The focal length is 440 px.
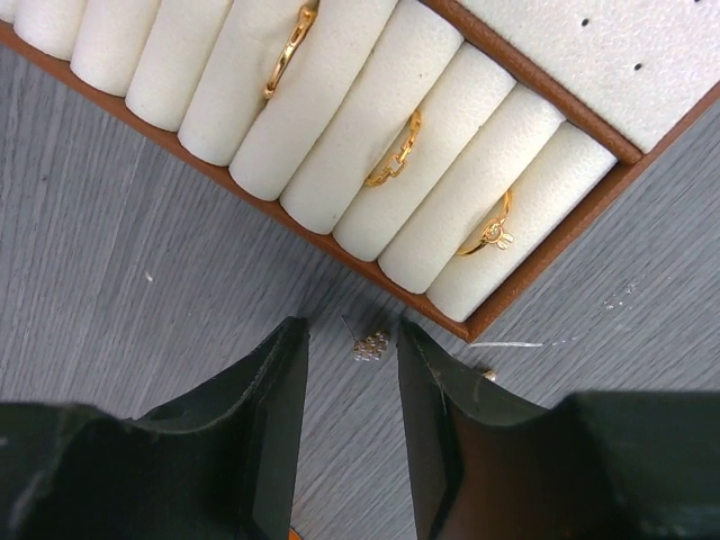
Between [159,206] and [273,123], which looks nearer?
[273,123]

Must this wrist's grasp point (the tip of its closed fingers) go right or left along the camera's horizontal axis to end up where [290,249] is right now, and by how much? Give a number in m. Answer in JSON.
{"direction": "left", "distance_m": 0.019}

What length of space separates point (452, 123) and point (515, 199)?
24 millimetres

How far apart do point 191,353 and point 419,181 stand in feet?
0.367

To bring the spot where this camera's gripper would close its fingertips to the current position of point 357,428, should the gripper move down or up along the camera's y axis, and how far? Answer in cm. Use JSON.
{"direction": "down", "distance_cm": 4.4}

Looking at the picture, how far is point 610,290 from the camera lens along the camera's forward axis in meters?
0.138

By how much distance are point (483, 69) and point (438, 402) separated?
0.227 ft

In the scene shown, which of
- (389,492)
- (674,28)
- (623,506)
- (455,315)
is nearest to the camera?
(623,506)

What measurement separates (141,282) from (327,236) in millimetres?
80

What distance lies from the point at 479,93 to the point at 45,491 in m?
0.098

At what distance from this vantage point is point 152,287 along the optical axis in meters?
0.155

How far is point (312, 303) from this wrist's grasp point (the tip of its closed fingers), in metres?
0.016

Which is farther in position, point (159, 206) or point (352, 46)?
point (159, 206)

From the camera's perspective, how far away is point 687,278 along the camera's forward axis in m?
0.133

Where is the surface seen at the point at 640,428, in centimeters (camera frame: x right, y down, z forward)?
(2.1, 1.2, 3.3)

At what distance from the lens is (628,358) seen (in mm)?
148

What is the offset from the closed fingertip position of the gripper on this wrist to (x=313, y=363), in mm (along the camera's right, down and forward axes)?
(-14, 16, 14)

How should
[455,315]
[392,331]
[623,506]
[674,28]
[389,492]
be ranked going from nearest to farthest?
[623,506]
[674,28]
[455,315]
[392,331]
[389,492]

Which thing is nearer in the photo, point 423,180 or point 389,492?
point 423,180

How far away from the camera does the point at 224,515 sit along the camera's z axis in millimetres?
63

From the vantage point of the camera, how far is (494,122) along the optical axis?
9.9 cm

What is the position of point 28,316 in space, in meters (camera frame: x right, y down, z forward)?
(-0.127, 0.017, 0.167)

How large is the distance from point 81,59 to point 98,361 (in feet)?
0.389

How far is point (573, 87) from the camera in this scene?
0.092 meters

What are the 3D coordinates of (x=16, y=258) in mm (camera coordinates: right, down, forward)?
(-122, -5, 155)

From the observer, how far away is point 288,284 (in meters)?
0.148

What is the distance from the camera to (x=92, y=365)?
0.175 meters
